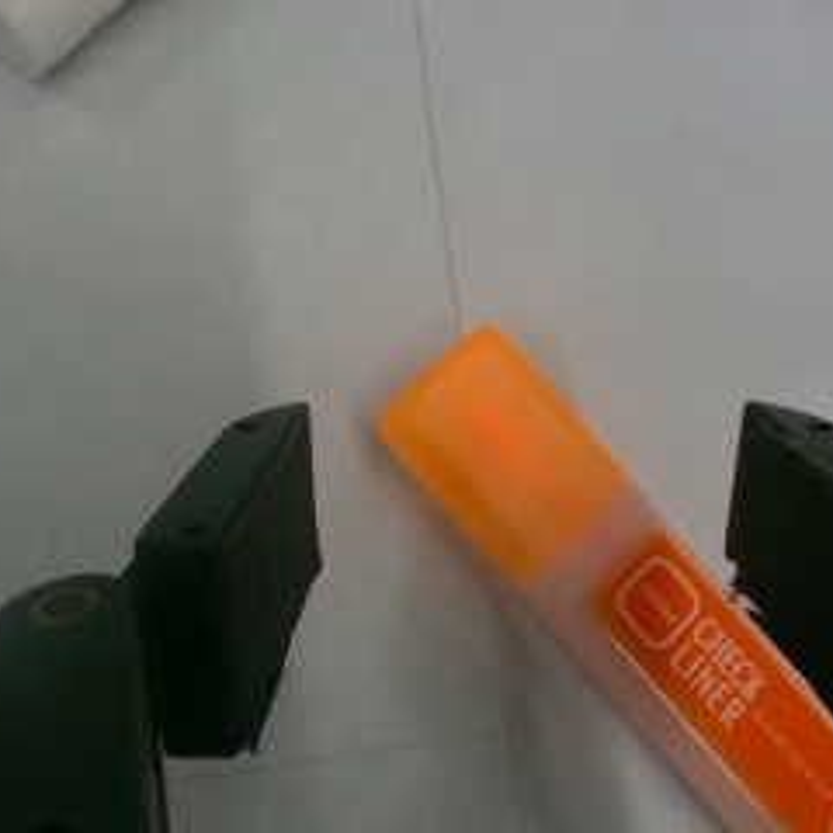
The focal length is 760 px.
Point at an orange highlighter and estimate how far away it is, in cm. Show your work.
Position in the image: (491, 442)
Edges: (588, 673), (703, 572)
Apparent span = √((703 - 588)² + (673 - 572)²) = 153 px
Real span ≈ 2.5 cm
Distance = focal length · real span / apparent span = 760 · 2.5 / 153 = 12.4 cm
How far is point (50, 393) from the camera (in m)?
0.131
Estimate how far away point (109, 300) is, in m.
0.136
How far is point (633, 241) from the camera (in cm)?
15.3
